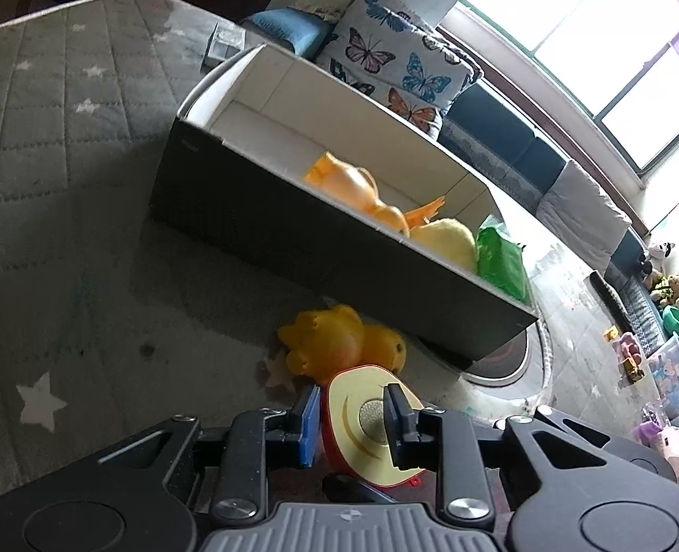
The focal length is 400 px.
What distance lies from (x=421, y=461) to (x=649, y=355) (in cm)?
235.6

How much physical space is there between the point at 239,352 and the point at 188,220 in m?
0.085

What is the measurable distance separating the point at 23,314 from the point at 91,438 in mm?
71

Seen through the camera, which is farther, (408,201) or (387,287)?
(408,201)

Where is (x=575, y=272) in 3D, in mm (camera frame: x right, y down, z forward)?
(446, -11, 660)

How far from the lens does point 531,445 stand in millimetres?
76

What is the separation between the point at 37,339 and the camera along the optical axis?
14.6 cm

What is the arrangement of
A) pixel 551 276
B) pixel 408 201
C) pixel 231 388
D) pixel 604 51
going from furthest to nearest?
pixel 604 51 → pixel 551 276 → pixel 408 201 → pixel 231 388

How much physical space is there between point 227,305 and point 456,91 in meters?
1.656

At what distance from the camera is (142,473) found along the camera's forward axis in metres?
0.065

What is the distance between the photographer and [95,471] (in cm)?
6.2

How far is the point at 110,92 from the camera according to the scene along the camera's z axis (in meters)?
0.282

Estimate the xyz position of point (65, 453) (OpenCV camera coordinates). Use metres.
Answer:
(-0.116, 0.072, 0.125)

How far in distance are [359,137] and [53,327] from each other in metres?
0.316

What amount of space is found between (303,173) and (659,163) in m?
3.372

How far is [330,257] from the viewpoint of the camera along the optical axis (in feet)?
0.781

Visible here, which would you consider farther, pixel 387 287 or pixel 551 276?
pixel 551 276

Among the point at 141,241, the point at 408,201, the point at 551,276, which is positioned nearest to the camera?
the point at 141,241

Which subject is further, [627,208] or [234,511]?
[627,208]

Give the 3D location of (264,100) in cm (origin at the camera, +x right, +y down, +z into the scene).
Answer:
(-7.2, -16.7, 34.9)

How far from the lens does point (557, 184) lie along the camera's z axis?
73.78 inches

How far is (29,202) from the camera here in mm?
182

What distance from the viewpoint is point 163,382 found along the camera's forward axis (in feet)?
0.564
